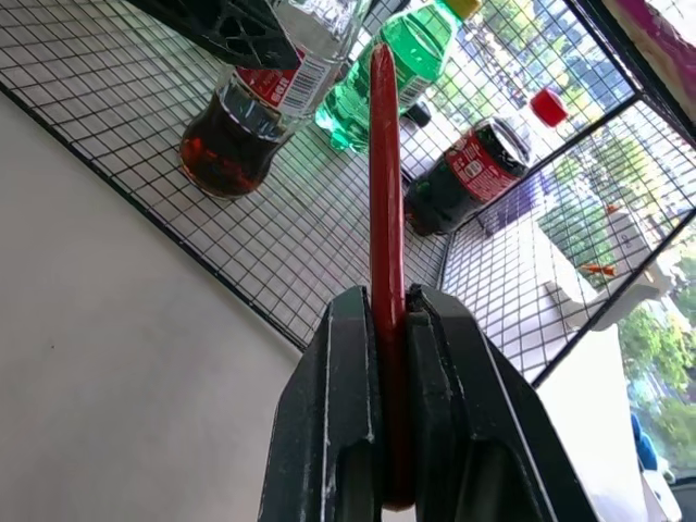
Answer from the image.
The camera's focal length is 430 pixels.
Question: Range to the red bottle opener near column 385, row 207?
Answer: 3.5 inches

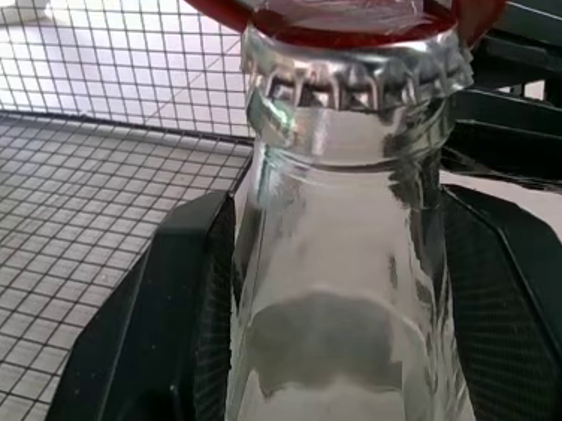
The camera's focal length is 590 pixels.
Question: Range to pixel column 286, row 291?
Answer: 3.8 inches

